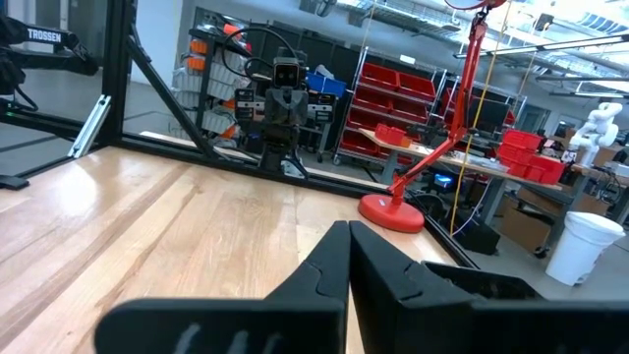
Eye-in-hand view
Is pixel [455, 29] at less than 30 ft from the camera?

yes

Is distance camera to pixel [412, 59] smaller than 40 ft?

yes

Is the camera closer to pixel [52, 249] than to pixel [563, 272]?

yes

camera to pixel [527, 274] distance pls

~9.4 ft

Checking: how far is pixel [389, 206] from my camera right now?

~2.3 ft

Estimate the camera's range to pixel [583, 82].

~15.9 ft

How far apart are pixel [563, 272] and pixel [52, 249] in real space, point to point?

~12.1 ft

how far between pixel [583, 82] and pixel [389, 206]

~19.5 ft

